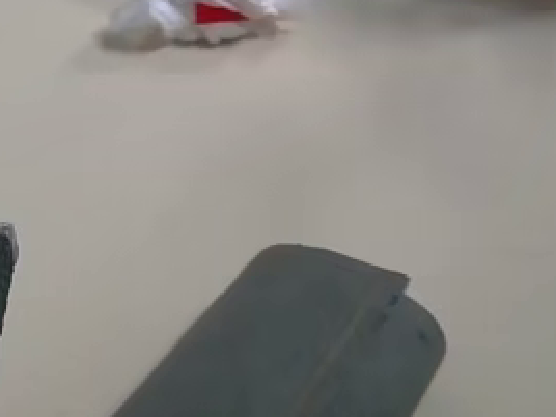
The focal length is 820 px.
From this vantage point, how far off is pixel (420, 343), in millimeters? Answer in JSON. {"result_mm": 225}
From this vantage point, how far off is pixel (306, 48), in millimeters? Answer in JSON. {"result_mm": 405}
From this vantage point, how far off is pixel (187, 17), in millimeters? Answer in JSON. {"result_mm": 398}
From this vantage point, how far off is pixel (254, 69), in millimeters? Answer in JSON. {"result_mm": 388}
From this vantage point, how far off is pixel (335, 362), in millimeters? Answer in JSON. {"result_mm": 204}
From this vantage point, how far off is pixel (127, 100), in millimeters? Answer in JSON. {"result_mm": 364}
